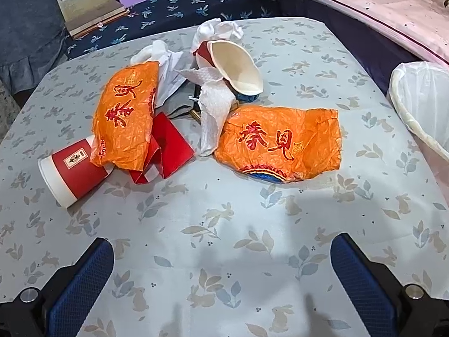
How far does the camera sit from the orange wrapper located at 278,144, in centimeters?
It's about 26.6 centimeters away.
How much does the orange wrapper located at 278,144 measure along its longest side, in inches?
4.9 inches, roughly.
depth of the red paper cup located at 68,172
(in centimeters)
Close to 26.4 centimeters.
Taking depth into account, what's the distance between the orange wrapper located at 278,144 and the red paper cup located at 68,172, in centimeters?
Estimated: 23.0 centimeters.
